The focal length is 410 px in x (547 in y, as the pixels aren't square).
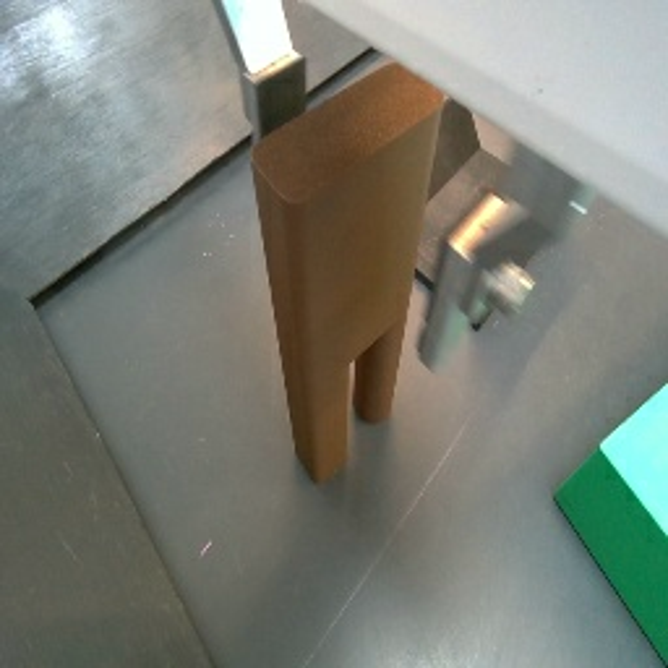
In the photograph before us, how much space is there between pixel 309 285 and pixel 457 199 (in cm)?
22.9

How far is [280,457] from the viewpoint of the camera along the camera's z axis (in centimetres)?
23.5

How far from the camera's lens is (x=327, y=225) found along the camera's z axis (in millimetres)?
115

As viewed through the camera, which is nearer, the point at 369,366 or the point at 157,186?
the point at 369,366

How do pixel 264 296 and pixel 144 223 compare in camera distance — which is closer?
pixel 264 296

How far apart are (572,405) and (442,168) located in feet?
0.53

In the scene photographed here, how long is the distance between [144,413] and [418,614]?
0.581ft

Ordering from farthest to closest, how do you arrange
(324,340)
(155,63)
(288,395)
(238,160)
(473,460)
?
(238,160)
(155,63)
(473,460)
(288,395)
(324,340)

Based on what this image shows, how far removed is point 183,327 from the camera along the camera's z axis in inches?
10.89

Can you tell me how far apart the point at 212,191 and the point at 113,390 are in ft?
0.48

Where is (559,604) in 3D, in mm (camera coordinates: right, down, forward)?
(114, 98, 198)

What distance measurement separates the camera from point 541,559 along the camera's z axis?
207 millimetres

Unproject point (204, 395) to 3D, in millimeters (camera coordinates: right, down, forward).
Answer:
(-75, 27, 254)

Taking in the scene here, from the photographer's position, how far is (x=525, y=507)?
0.22 metres

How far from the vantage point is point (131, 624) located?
6.84 inches

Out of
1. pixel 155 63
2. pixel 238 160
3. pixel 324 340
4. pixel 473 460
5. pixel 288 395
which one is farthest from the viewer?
pixel 238 160

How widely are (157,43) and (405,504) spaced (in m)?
0.31

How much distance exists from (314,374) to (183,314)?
15.9 centimetres

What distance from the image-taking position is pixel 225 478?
0.23 metres

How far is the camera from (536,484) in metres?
0.22

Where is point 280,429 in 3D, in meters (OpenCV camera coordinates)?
(-0.027, 0.041, 0.242)

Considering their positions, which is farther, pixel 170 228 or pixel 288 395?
pixel 170 228

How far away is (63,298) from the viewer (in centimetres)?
29.0
